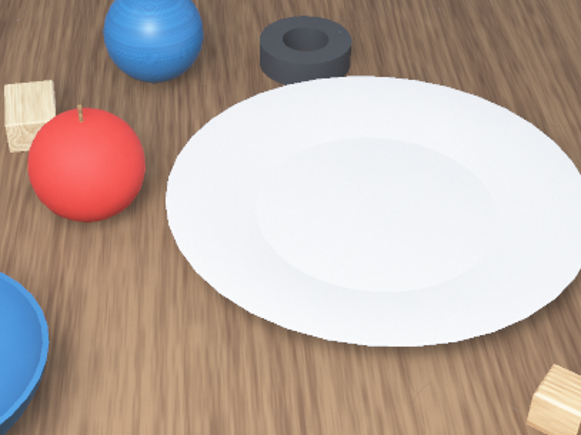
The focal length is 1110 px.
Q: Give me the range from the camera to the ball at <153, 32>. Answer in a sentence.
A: Seen from the camera, the ball at <153, 32> lies at a depth of 0.714m.
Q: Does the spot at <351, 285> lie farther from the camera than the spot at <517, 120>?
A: No.
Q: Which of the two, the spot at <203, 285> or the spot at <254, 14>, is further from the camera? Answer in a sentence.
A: Of the pair the spot at <203, 285> and the spot at <254, 14>, the one farther out is the spot at <254, 14>.
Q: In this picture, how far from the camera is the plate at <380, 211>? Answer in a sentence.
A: The camera is separated from the plate at <380, 211> by 0.653m.
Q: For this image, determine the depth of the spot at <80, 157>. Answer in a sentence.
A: From the viewpoint of this photo, the spot at <80, 157> is 0.606m away.
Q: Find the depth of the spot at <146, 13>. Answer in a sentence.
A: The photo places the spot at <146, 13> at a depth of 0.714m.
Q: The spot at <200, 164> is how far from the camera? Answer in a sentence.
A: The camera sees the spot at <200, 164> at a depth of 0.668m.
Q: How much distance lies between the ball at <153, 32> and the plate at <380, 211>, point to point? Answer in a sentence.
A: Taking depth into account, the ball at <153, 32> and the plate at <380, 211> are 0.192m apart.
